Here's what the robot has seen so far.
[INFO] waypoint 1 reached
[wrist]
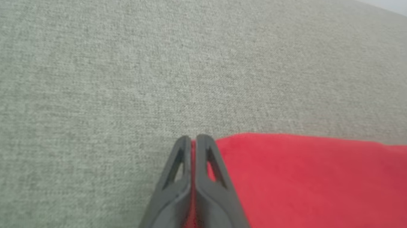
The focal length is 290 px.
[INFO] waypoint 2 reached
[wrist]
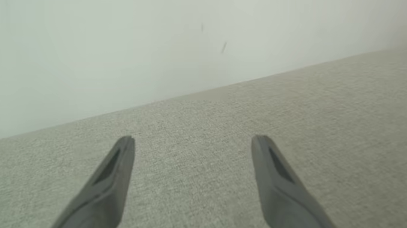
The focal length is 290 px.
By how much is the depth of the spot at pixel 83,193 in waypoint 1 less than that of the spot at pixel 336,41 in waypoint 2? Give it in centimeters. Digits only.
46.7
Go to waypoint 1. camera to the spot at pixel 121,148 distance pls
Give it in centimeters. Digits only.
11.2
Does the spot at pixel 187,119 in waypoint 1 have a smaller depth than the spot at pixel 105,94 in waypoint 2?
yep
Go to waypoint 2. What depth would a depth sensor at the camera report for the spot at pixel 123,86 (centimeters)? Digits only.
43.4
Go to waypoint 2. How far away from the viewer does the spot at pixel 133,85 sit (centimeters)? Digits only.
44.1
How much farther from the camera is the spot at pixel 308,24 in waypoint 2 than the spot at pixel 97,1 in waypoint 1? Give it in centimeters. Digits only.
36.5
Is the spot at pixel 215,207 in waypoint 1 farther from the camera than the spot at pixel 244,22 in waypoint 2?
nope
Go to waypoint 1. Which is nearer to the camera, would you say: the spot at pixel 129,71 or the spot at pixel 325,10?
spot at pixel 129,71
